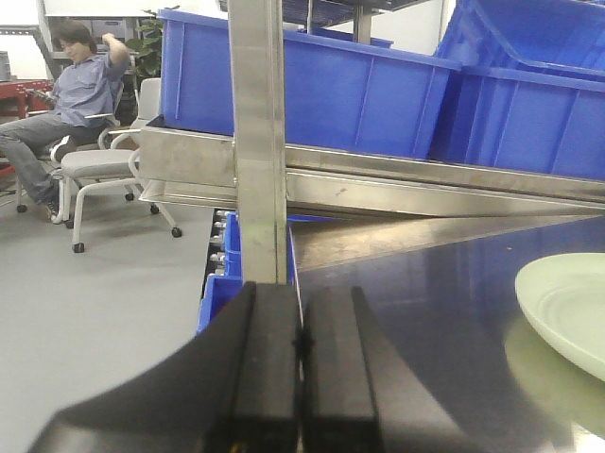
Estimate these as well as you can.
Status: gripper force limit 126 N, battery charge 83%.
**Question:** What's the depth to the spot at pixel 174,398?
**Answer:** 0.067m

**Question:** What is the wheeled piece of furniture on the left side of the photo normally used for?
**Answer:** Sitting on

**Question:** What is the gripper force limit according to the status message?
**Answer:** The gripper force limit is 126 N.

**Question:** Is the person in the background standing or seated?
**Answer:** Seated

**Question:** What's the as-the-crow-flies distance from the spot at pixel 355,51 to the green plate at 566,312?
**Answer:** 0.469m

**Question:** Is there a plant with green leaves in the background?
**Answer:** Yes, there is.

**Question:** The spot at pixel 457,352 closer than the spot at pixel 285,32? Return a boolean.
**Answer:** True

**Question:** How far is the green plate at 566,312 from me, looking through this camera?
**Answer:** 0.400m

